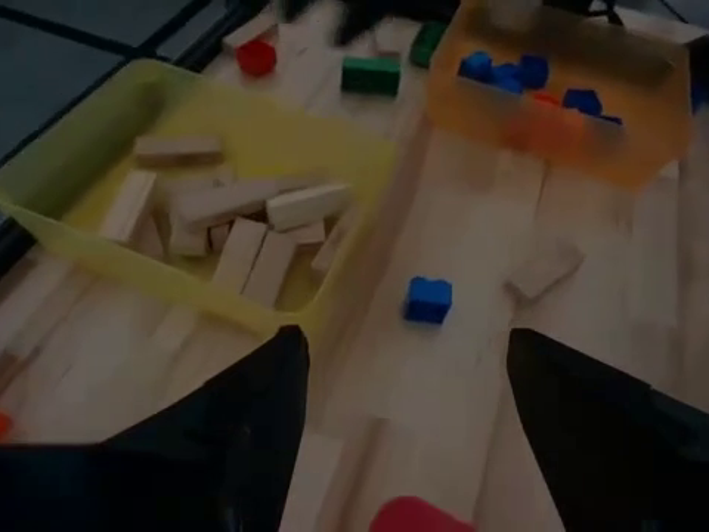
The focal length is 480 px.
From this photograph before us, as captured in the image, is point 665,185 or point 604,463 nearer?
point 604,463

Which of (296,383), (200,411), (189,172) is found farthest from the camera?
(189,172)

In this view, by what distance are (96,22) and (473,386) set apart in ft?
7.70

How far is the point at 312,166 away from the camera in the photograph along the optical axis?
447 mm

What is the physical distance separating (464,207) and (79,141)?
340 mm

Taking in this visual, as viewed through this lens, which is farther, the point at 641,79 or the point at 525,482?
the point at 641,79

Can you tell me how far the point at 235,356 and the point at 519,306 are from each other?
0.23 meters

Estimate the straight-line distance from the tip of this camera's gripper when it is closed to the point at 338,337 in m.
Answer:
0.26

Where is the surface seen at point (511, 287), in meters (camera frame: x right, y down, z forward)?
(0.133, 0.018, 0.400)

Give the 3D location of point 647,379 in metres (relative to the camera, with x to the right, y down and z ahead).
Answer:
(0.228, 0.088, 0.360)

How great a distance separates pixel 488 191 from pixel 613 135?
125 mm

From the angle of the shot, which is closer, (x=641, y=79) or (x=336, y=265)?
(x=336, y=265)

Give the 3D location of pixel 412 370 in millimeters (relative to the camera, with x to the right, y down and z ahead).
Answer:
(43, 77, 353)

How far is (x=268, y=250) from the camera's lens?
36.8cm

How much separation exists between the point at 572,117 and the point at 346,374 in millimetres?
315

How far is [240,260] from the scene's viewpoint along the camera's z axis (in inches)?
14.38

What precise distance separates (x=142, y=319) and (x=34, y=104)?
1790 mm

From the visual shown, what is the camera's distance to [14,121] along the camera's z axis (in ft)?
5.50

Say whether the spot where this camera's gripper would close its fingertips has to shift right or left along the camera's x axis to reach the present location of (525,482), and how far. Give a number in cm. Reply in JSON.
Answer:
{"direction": "right", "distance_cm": 10.0}

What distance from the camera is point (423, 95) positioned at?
0.54 m

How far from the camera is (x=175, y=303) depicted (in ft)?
1.22

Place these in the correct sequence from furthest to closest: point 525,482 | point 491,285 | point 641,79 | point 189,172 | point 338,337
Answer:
point 641,79 → point 189,172 → point 491,285 → point 338,337 → point 525,482

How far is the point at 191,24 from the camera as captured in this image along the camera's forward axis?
209.4cm

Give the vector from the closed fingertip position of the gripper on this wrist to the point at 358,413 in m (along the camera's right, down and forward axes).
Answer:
(-0.012, 0.083, 0.224)

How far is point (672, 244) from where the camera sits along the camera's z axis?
17.23 inches

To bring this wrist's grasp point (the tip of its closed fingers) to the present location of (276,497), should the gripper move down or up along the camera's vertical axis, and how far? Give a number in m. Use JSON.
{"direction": "down", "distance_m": 0.020}

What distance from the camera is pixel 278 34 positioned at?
1.930 ft
